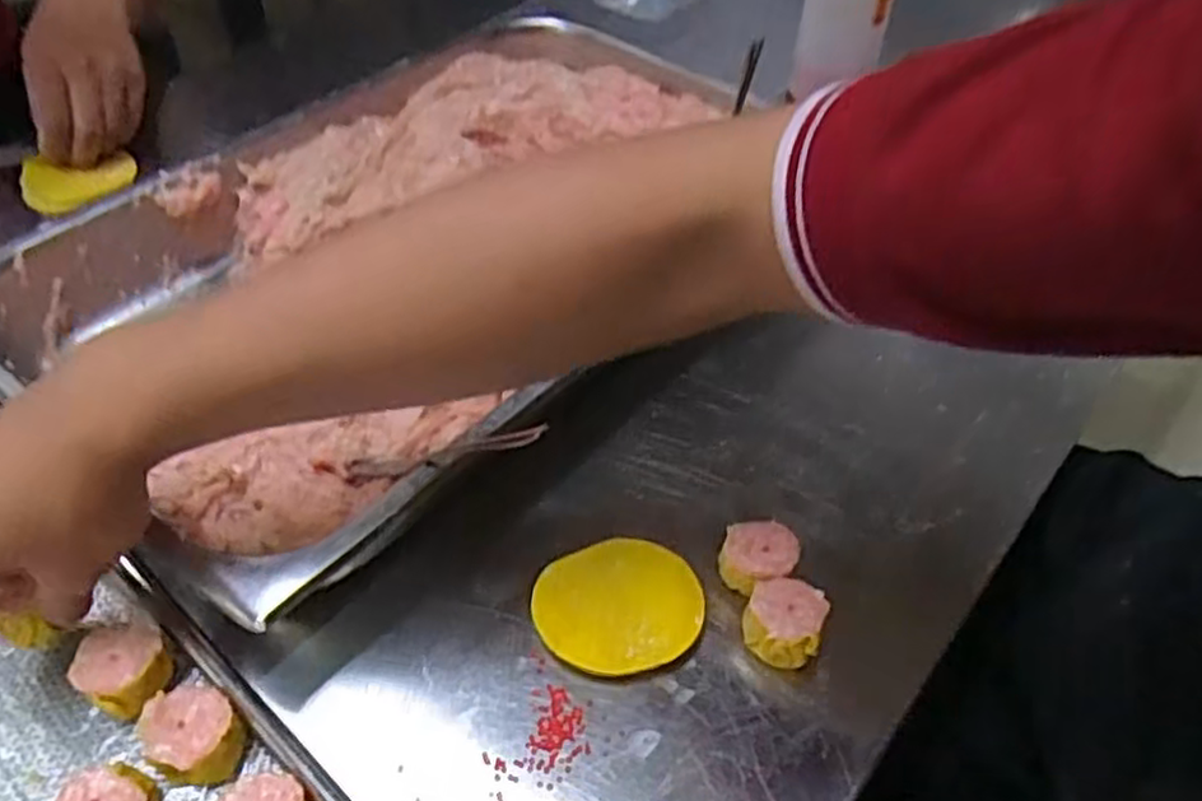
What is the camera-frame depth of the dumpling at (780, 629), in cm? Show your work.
Edges: (785, 576), (785, 670)
Actual size across the line of sight ≈ 4.7 cm
Apparent size = 670 − 576 = 94 px
Focal length ≈ 870 px
Distance = focal length × actual size / apparent size = 870 × 4.7 / 94 = 43.5 cm
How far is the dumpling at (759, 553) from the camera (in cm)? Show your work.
Edges: (717, 558), (800, 558)
Actual size across the line of sight ≈ 4.3 cm
Apparent size = 800 − 717 = 83 px
Distance = focal length × actual size / apparent size = 870 × 4.3 / 83 = 45.1 cm
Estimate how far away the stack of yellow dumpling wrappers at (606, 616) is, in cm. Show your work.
Edges: (529, 607), (706, 607)
Actual size across the line of sight ≈ 9.1 cm
Apparent size = 706 − 529 = 177 px
Distance = focal length × actual size / apparent size = 870 × 9.1 / 177 = 44.7 cm
